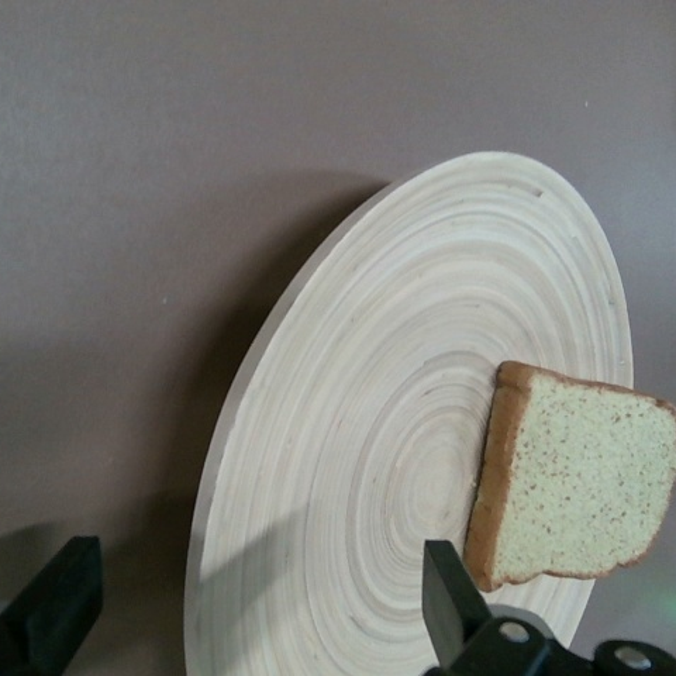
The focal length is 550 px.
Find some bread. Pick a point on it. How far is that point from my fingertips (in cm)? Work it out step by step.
Where the fingertips would meet: at (264, 550), depth ~ 16.4 cm
Bread: at (580, 458), depth ~ 28.8 cm
Ahead = object depth - fingertip depth = 28.8 - 16.4 = 12.4 cm
Right of the fingertips ~ 16.0 cm
Down from the fingertips ~ -0.2 cm
Distance = sqrt(ahead**2 + right**2 + down**2) = sqrt(12.4**2 + 16.0**2 + (-0.2)**2) = 20.2 cm
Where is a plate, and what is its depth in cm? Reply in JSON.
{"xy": [478, 264], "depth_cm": 24.1}
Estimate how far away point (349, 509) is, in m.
0.22
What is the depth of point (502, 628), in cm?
10.6
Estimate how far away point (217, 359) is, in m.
0.20
